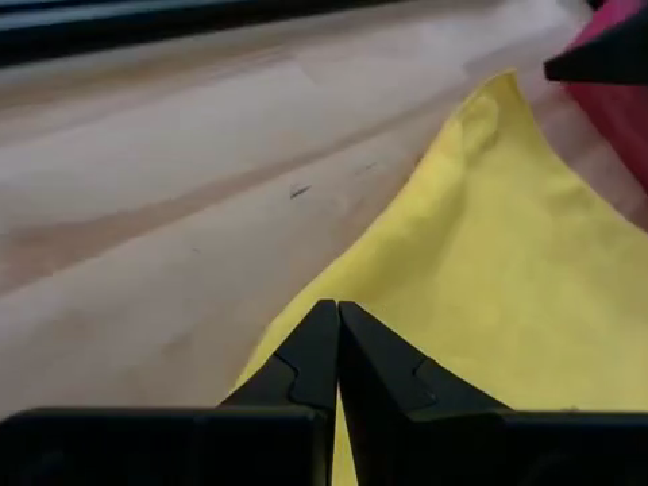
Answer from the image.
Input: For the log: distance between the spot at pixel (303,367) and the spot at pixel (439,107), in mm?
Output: 277
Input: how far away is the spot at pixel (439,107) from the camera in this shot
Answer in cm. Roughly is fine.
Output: 31
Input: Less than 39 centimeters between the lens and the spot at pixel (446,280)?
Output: Yes
